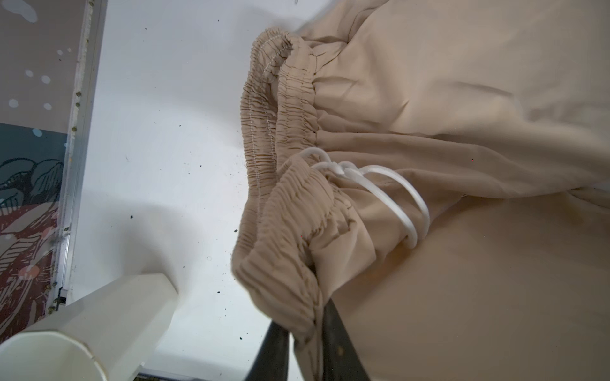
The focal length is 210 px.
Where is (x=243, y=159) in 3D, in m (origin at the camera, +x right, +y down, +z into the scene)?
(-0.071, -0.034, 0.249)

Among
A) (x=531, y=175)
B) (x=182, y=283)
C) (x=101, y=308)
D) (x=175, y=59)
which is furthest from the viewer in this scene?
(x=182, y=283)

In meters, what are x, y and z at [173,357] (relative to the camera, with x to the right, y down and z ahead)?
(-0.162, 0.191, 0.267)

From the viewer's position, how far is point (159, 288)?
232 mm

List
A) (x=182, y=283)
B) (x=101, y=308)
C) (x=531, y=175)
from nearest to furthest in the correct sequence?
(x=101, y=308) < (x=531, y=175) < (x=182, y=283)

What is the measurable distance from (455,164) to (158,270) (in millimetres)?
343

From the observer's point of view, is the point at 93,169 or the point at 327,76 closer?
the point at 327,76

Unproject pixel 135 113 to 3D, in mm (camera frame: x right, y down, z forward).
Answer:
(-193, -82, 241)

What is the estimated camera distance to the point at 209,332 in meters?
0.266

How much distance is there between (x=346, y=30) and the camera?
0.737 feet

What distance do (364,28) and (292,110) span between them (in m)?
0.106

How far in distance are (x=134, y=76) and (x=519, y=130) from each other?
0.403m

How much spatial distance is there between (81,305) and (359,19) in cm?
35.0

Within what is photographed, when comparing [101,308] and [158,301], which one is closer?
[101,308]

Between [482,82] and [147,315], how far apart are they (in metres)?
0.382

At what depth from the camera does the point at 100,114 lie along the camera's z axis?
0.789 ft

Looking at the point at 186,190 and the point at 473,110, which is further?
the point at 186,190

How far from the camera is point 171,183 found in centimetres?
24.9

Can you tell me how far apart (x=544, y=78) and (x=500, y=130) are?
0.068m

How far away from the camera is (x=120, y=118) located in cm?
24.1

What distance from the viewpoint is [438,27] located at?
0.212m

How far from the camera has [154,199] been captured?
250 millimetres

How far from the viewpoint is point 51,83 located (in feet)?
0.842
